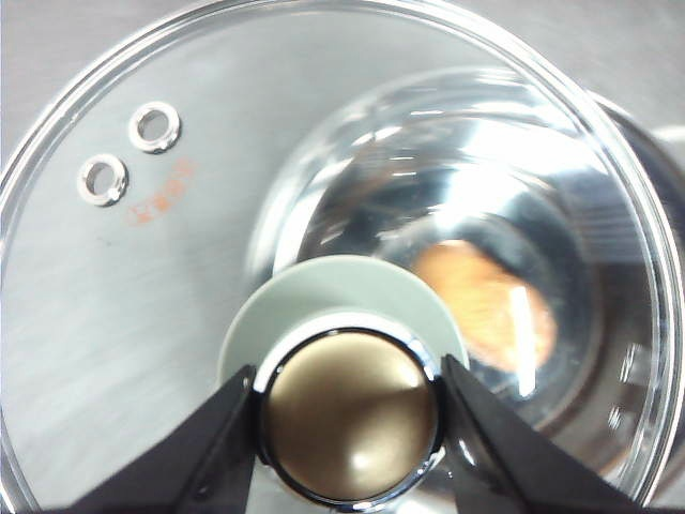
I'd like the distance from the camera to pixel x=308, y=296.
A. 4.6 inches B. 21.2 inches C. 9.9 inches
A. 4.6 inches
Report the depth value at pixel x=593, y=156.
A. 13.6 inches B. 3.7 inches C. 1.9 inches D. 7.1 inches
D. 7.1 inches
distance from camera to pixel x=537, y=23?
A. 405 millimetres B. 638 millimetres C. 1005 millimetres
A. 405 millimetres
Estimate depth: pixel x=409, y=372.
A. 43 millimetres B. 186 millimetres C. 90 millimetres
C. 90 millimetres
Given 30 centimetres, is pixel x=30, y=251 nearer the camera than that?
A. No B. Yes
A. No
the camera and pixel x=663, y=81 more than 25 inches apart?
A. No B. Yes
A. No
